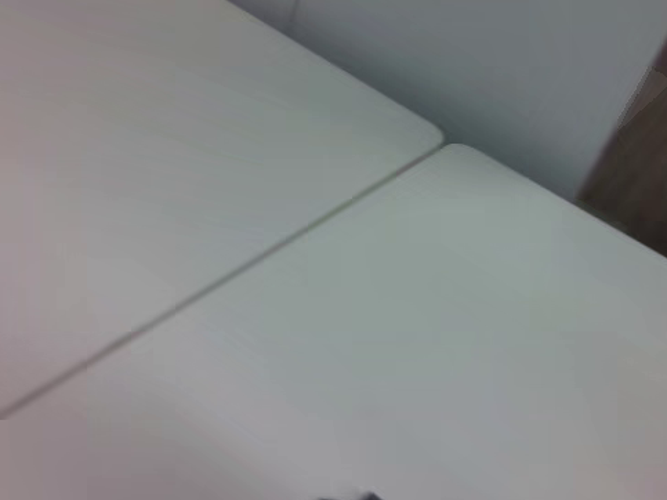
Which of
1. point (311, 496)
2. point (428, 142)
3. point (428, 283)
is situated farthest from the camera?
point (428, 142)

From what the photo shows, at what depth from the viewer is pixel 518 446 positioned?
542 mm

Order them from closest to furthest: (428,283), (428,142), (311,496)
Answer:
(311,496), (428,283), (428,142)

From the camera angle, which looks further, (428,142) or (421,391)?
(428,142)

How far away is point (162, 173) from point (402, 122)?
0.278 meters

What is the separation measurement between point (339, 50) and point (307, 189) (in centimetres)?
27.3

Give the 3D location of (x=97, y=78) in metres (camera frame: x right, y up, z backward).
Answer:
(-0.207, 0.151, -0.741)

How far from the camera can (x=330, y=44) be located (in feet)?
3.002

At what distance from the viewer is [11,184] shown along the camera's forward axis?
601 mm

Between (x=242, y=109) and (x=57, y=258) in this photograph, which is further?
(x=242, y=109)

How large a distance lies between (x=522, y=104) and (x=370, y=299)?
329 mm

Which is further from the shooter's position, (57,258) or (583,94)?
(583,94)

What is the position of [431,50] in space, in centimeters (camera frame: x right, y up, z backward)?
(10.1, 20.5, -85.8)

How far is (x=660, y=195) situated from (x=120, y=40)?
5.546 ft

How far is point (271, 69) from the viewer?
0.847 m

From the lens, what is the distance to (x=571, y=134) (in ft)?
2.712

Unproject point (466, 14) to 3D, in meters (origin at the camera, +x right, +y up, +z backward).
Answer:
(0.130, 0.232, -0.823)

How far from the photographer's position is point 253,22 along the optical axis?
3.011 ft

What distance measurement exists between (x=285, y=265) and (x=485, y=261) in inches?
6.98

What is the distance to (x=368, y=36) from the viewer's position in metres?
0.887

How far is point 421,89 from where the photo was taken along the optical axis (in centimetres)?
88.1

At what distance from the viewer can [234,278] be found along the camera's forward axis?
1.938 ft
